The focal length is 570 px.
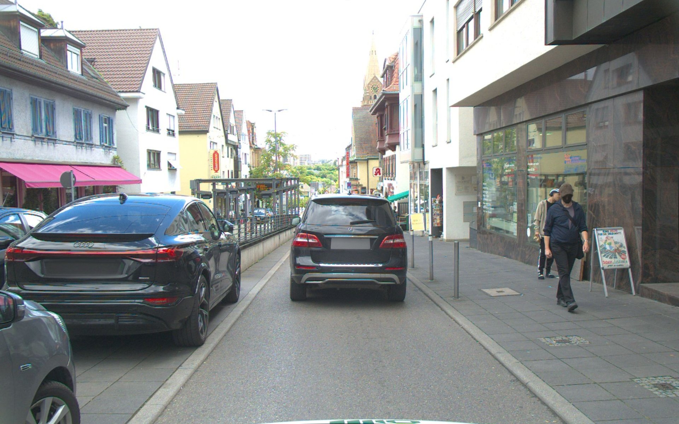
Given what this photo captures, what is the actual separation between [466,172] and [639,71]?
1483 cm

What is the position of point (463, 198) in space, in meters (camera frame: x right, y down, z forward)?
(4.87, -0.41, 23.53)

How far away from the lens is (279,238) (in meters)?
22.2

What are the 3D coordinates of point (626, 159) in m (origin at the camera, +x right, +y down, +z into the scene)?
(4.52, -0.75, 9.16)

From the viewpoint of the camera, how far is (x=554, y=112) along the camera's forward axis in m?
12.1

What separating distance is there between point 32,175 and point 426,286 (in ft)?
56.8

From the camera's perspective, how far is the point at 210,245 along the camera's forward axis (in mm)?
6765

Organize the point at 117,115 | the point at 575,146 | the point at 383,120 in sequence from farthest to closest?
1. the point at 383,120
2. the point at 117,115
3. the point at 575,146

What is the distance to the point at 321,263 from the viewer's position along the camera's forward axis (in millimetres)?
8608

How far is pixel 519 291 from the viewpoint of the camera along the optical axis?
9.79 meters

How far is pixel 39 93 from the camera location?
947 inches

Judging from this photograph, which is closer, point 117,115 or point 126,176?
point 126,176

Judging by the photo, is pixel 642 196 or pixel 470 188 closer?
pixel 642 196

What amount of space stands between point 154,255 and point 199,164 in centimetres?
5170

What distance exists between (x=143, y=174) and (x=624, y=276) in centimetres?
3158

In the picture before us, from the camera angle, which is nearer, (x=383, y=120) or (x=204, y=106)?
(x=383, y=120)

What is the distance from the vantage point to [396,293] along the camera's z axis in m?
9.17

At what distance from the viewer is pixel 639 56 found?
8.65 meters

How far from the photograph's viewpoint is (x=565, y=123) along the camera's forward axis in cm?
1402

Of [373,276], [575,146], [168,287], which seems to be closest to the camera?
[168,287]

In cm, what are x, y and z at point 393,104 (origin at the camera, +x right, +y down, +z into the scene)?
(332, -686, 3946)

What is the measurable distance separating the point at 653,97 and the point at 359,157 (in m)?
66.4

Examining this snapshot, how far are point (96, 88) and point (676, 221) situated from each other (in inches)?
1095
